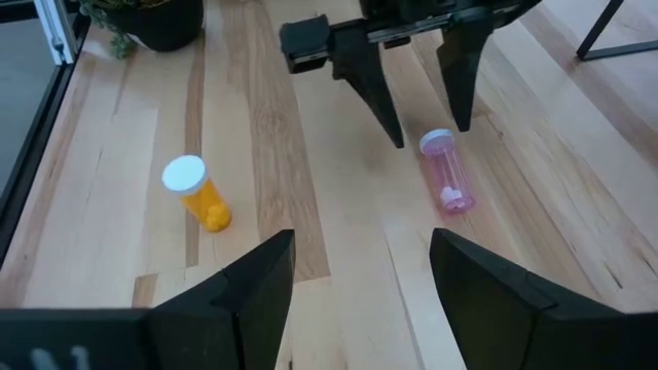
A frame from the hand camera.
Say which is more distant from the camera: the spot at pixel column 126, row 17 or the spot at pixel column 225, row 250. the spot at pixel column 126, row 17
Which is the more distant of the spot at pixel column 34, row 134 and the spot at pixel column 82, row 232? the spot at pixel column 34, row 134
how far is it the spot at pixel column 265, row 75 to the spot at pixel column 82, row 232 about 8.4 in
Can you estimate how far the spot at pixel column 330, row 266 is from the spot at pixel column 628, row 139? about 10.6 in
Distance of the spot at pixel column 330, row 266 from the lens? about 9.0 in
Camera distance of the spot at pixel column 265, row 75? about 13.5 in
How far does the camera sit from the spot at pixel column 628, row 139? about 10.9 in
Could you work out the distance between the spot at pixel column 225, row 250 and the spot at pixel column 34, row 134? about 9.3 in
